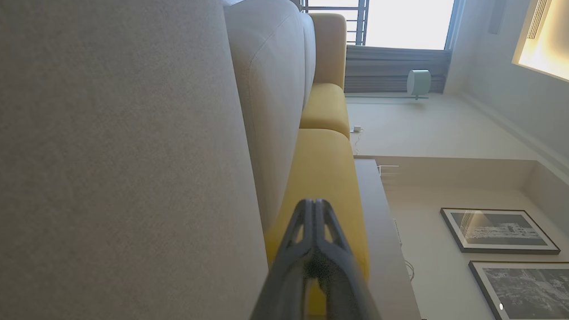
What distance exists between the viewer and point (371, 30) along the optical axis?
363.5 centimetres

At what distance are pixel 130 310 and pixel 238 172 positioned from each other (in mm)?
232

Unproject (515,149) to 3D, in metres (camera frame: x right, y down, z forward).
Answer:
(1.927, -0.095, 2.104)

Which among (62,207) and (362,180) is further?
(362,180)

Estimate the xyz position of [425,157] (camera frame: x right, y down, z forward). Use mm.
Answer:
(1103, -21, 2062)

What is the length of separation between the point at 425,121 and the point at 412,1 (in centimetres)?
174.4

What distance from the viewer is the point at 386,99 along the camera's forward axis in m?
3.416

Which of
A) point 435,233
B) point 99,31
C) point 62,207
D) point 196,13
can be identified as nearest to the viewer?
point 62,207

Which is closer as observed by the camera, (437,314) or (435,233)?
(437,314)

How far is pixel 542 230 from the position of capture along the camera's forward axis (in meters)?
1.603

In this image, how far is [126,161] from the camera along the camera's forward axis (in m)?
0.182

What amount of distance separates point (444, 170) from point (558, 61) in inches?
58.95

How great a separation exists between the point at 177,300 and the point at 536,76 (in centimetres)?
327.4

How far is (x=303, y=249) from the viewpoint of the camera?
0.245 ft

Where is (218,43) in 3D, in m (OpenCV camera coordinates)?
(-0.077, -0.136, 0.342)

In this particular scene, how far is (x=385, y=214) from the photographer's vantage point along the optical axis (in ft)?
4.887

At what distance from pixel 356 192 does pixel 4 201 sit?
3.992 ft

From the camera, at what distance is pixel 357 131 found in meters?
2.549

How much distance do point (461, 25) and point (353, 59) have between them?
53.75 inches

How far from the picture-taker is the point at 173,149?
23.1 centimetres

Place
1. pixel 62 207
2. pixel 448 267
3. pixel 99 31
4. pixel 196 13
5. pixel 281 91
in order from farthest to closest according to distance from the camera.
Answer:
1. pixel 448 267
2. pixel 281 91
3. pixel 196 13
4. pixel 99 31
5. pixel 62 207

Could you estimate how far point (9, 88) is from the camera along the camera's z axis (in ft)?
0.392

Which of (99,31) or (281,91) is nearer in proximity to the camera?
(99,31)
